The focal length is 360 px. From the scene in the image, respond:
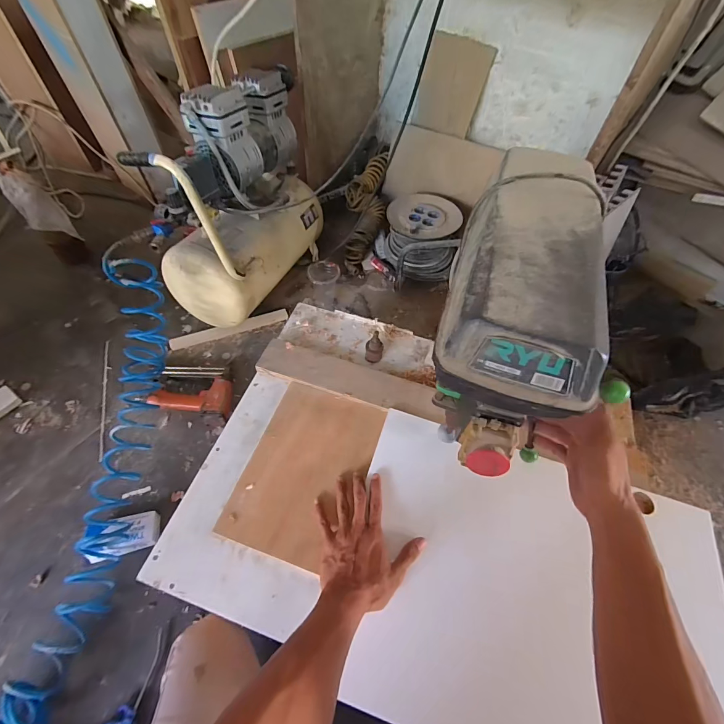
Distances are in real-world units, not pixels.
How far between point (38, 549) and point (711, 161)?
1.692m

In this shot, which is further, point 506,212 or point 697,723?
point 506,212

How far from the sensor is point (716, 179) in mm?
867

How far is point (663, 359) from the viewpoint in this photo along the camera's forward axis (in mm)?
1012

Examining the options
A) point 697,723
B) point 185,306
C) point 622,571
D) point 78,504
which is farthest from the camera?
point 185,306

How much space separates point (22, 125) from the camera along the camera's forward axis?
1176mm

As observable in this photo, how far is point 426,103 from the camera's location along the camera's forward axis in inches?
42.65

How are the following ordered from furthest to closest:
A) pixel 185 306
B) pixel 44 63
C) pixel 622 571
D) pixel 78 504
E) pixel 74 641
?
pixel 44 63 > pixel 185 306 > pixel 78 504 > pixel 74 641 > pixel 622 571

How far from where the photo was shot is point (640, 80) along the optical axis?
1.949 feet

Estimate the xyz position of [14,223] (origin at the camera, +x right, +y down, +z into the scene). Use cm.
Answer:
(-113.0, -45.0, 117.6)

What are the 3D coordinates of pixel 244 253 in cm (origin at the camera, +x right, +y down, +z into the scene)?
(-27.5, -25.4, 84.8)

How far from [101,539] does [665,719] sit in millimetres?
807

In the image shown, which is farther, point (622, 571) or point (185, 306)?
point (185, 306)

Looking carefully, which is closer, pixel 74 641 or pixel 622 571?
pixel 622 571

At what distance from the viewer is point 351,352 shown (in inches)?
29.05

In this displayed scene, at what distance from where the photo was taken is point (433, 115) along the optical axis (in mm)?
1090

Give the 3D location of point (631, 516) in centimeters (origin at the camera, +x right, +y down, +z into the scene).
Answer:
(25.5, 14.6, 34.2)

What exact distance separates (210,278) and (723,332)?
5.117 feet

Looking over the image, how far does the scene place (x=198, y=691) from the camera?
46.6cm

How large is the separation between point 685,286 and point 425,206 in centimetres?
90.8

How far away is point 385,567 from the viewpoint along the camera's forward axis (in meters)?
0.473

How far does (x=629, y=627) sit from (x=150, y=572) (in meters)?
0.566

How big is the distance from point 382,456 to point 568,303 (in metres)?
0.374
